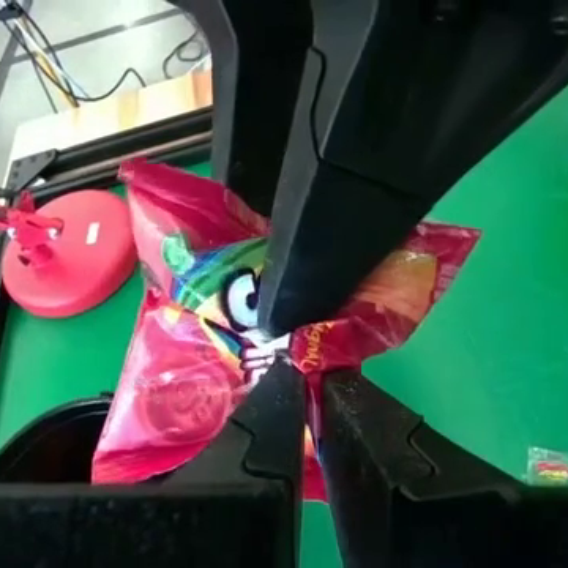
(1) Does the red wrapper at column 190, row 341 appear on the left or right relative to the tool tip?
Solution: Left, I think.
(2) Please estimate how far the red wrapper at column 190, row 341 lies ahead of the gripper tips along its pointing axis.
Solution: About 1.0 cm, forward only.
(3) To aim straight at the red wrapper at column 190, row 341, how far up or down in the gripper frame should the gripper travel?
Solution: Just 0.4 cm up.
